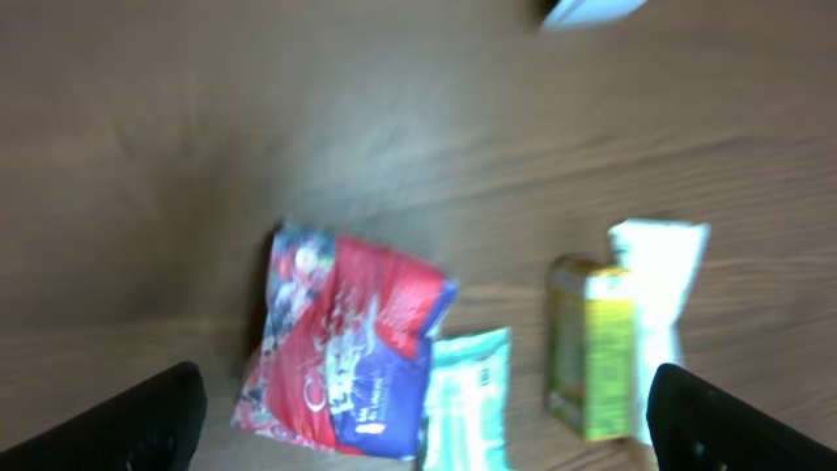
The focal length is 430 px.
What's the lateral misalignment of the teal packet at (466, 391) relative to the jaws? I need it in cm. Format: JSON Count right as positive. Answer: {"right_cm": 3.6}
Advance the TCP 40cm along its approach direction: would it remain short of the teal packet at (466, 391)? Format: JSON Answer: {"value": false}
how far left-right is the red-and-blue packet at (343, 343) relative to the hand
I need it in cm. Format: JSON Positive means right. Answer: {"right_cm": -4.6}
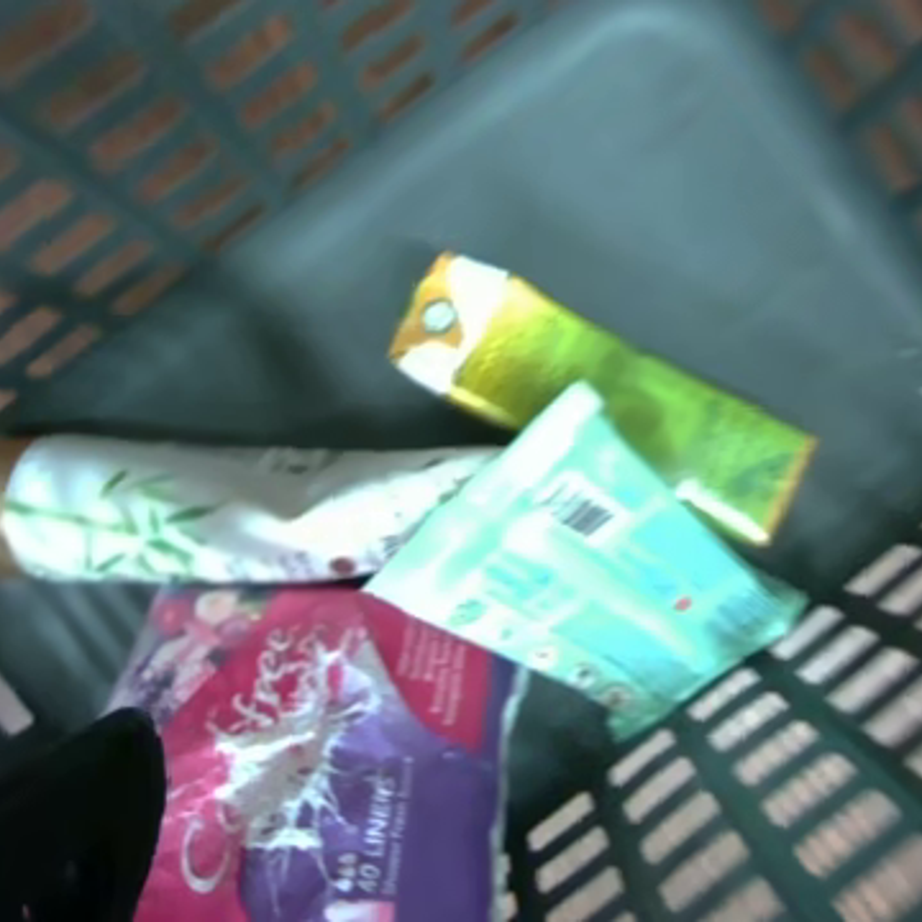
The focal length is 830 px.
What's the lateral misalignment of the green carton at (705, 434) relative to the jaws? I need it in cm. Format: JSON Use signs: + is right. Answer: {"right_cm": 5.4}
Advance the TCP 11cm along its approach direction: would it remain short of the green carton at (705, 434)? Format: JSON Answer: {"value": true}
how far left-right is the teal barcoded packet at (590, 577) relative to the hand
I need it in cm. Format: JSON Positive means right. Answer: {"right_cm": 1.6}
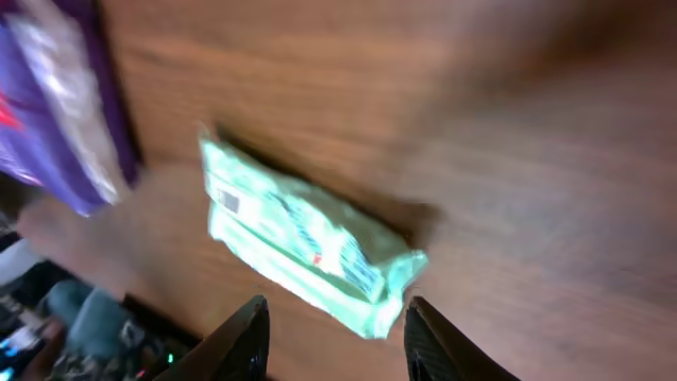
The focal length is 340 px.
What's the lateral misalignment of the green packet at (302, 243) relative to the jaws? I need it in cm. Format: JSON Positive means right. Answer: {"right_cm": -1.6}
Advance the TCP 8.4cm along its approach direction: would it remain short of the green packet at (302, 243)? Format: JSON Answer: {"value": false}
